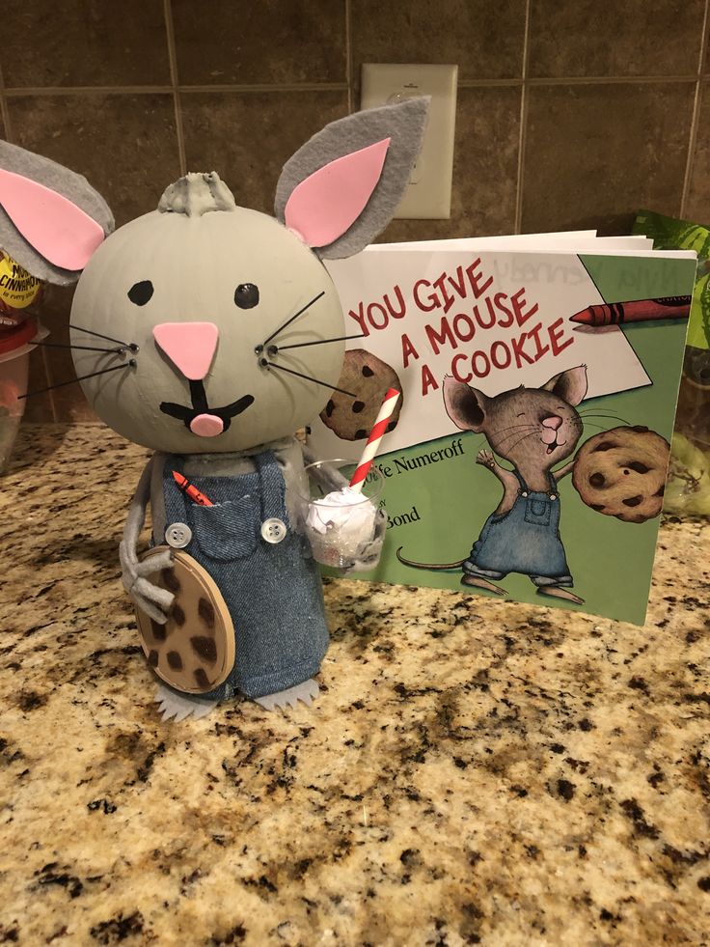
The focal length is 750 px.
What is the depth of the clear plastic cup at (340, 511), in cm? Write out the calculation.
Edge pixels: (339, 460), (338, 571)
True span ≈ 8.2 cm
Apparent span = sqrt((339 - 338)^2 + (571 - 460)^2) = 111 px
Depth = focal length * true span / apparent span = 750 * 8.2 / 111 = 55.4 cm
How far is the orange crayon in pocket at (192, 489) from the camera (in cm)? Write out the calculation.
Edge pixels: (172, 471), (212, 506)
True span ≈ 3.8 cm
Apparent span = sqrt((212 - 172)^2 + (506 - 471)^2) = 53 px
Depth = focal length * true span / apparent span = 750 * 3.8 / 53 = 53.8 cm
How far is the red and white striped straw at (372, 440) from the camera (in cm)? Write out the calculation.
Edge pixels: (395, 389), (354, 489)
True span ≈ 8.3 cm
Apparent span = sqrt((395 - 354)^2 + (489 - 389)^2) = 108 px
Depth = focal length * true span / apparent span = 750 * 8.3 / 108 = 57.6 cm
